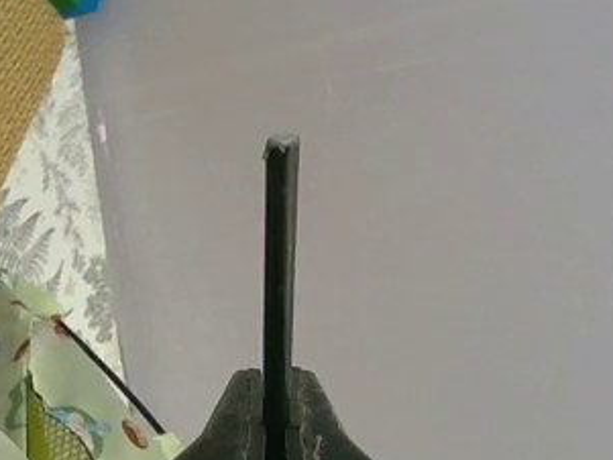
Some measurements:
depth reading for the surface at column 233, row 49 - 71 cm
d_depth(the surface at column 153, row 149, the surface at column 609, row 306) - 14 cm
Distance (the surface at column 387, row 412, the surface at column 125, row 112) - 37 cm
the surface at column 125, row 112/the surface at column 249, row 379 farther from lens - The surface at column 125, row 112
